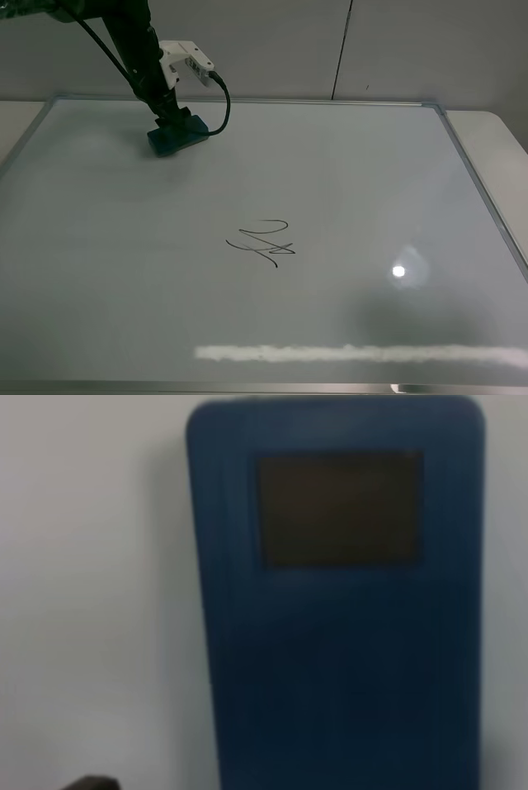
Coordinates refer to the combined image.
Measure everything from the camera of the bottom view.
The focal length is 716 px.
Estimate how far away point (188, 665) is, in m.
0.150
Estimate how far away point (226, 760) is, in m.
0.136
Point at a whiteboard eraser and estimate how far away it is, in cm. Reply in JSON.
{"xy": [338, 666], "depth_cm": 13.0}
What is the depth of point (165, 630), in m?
0.150
